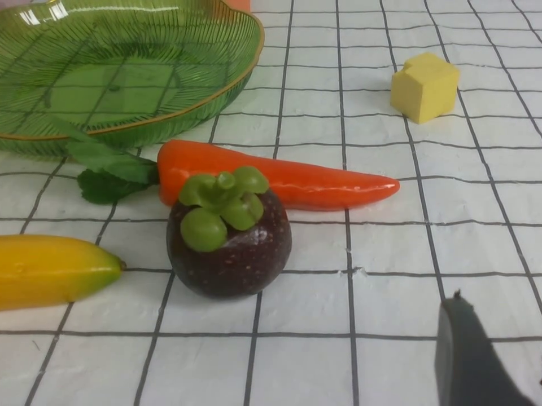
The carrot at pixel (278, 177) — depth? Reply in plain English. From where the picture was taken, the carrot at pixel (278, 177) is about 31.5 centimeters away.
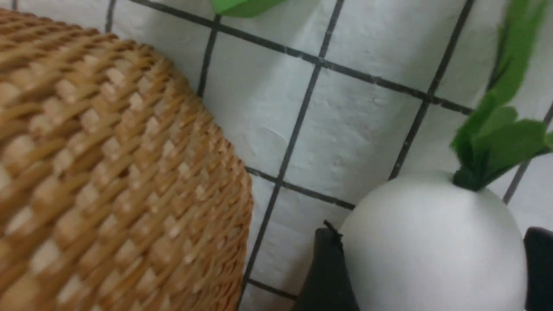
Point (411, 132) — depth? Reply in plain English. From where the picture was taken, point (411, 132) is about 14.0 centimeters away.
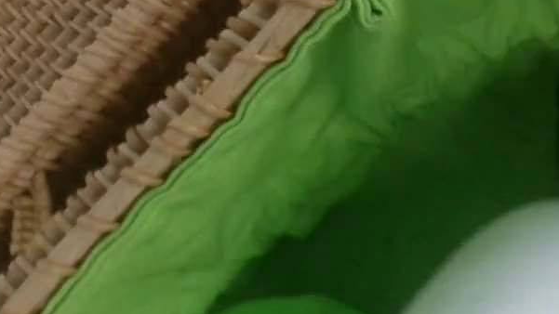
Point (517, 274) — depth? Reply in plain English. From where the picture was taken, point (517, 274) is about 18.0 centimeters away.
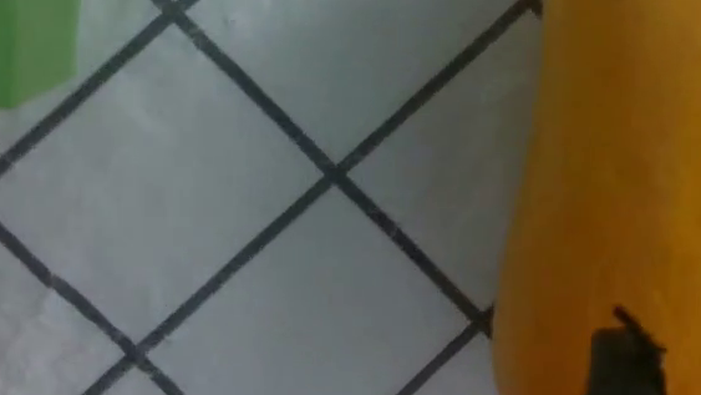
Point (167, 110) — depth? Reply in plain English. From where the picture was taken, point (167, 110) is about 20.3 centimeters away.
